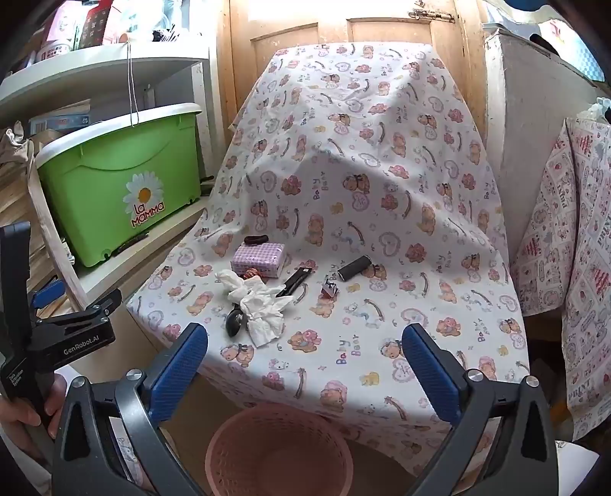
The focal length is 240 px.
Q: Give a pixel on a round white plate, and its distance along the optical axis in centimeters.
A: I don't see any round white plate in this image.
Q: Give the depth of the spot at column 155, row 177 relative to the camera. No need to be exact.
A: 44cm
Q: Say which is more distant from the camera: the crumpled tissue at column 260, row 305 or the spot at column 443, row 84.
A: the spot at column 443, row 84
